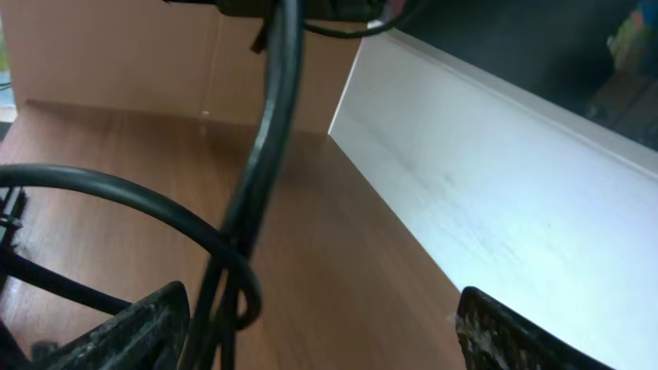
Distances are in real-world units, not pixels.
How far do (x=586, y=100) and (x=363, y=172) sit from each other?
0.558m

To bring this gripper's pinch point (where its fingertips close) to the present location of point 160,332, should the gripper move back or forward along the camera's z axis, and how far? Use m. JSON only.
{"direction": "back", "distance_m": 0.017}

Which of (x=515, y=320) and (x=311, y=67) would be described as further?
(x=311, y=67)

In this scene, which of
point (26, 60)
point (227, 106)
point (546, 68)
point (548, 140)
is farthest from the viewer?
point (227, 106)

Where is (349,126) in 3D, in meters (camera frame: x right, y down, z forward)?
(0.073, -0.181, 1.073)

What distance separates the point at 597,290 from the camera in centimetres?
49.2

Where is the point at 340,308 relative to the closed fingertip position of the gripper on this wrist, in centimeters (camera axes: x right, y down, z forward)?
(2.4, 17.5, 46.4)

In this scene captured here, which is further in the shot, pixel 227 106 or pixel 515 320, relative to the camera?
pixel 227 106

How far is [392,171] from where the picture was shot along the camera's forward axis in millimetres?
887

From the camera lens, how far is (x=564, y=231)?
0.532 m

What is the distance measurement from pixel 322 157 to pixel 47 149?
2.118 feet

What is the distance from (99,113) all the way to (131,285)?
0.543 m

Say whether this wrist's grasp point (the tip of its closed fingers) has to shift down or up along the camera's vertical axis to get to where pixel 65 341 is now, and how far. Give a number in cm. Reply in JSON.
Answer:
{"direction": "down", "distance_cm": 15.1}

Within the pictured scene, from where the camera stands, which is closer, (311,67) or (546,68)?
(546,68)

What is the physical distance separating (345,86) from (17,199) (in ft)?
2.829

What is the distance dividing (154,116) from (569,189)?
939 millimetres

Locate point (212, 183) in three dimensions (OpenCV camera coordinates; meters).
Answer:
(-0.250, 0.000, 0.731)

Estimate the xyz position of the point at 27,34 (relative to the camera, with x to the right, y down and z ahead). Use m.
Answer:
(-0.629, -0.314, 0.697)

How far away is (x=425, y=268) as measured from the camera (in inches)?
28.53

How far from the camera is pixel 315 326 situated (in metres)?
0.516

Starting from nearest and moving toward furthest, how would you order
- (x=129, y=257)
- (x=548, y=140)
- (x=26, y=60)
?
(x=129, y=257), (x=548, y=140), (x=26, y=60)

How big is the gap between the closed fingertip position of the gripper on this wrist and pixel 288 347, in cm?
42.8

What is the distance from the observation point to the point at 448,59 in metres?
0.774

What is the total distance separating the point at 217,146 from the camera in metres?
0.868

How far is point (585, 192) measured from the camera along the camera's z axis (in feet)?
1.670

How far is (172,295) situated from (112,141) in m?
0.792

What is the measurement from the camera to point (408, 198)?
2.740 ft
